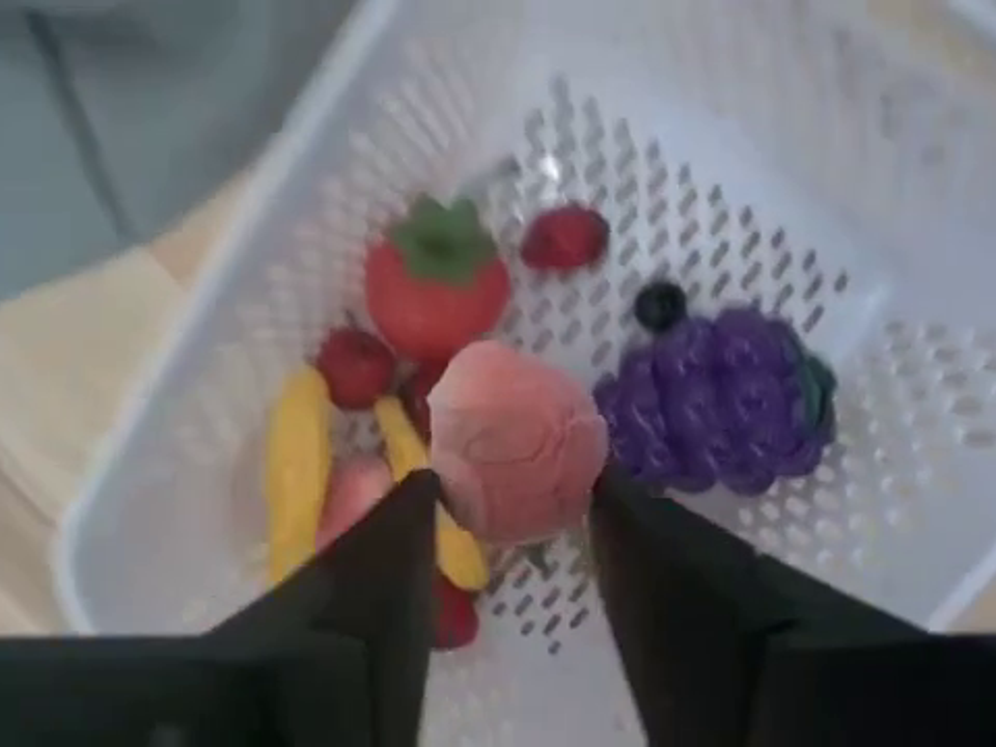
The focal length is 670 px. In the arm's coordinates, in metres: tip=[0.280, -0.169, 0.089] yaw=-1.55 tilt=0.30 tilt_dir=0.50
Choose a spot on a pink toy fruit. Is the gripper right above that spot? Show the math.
Pink toy fruit: pixel (515, 438)
Going straight down, the gripper lands at: (515, 491)
Gap right in the image: about 0.001 m
Gap up in the image: about 0.011 m
Image right, in the arm's axes = (cos(yaw), sin(yaw)) = (cos(-1.55), sin(-1.55)) = (0.021, -1.000)
Image up, in the arm's axes = (-sin(yaw), cos(yaw)) = (1.000, 0.021)
Move = gap right * image right + gap up * image up = 0.001 * (0.021, -1.000) + 0.011 * (1.000, 0.021) = (0.011, -0.001) m
Target = tip + move = (0.280, -0.169) + (0.011, -0.001) = (0.291, -0.170) m
Distance to move = sqrt(0.011^2 + (-0.001)^2) = 0.011 m
Lined up (within 0.02 m)? 0.011 < 0.02, so yes
